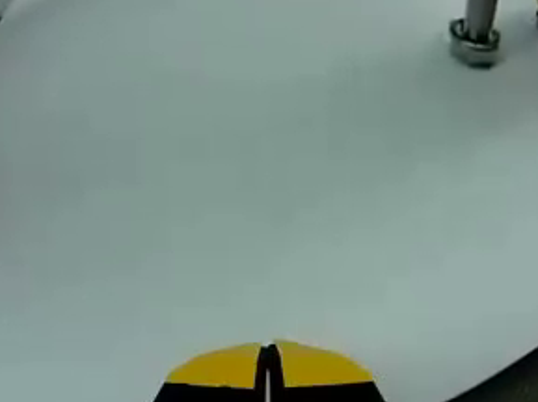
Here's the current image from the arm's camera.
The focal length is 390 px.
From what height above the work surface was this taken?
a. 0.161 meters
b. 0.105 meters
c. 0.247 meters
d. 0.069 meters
a
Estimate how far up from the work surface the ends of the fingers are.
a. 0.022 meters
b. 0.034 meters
b
